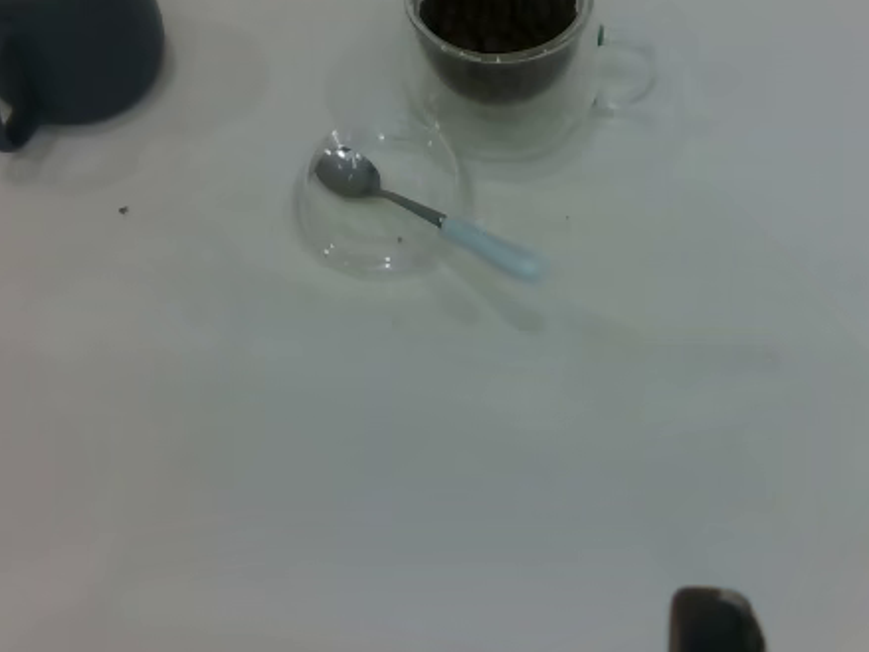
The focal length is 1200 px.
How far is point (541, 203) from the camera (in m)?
0.59
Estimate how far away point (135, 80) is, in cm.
60.3
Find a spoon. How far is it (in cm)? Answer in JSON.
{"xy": [341, 167], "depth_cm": 58.9}
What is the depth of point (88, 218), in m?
0.58
